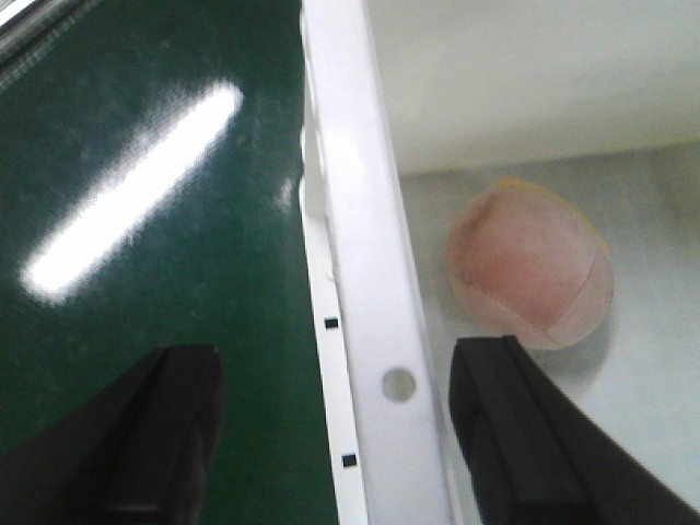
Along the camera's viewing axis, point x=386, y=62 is 220 millimeters out.
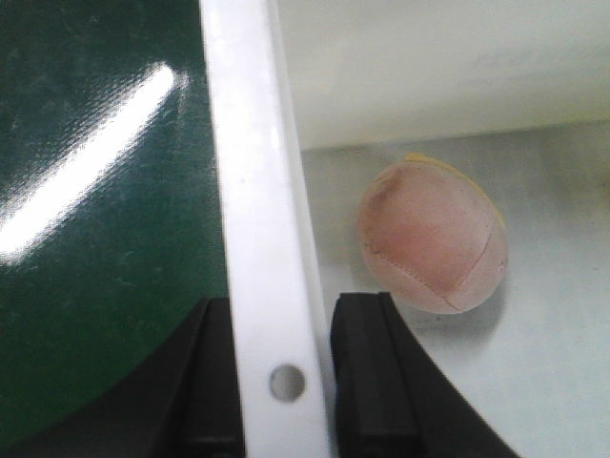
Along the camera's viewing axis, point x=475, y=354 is 298 millimeters out.
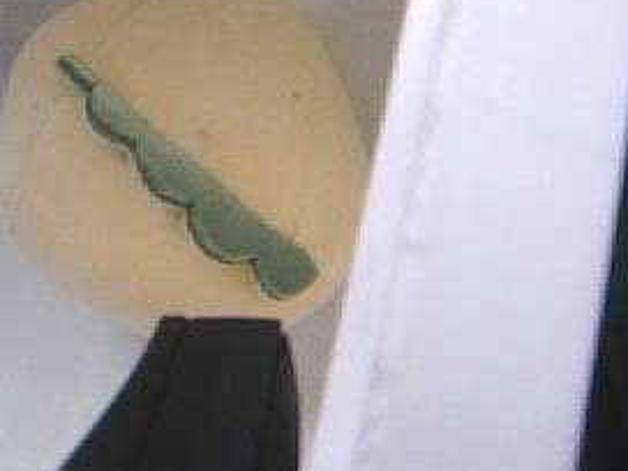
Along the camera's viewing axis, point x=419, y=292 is 97 millimeters out.
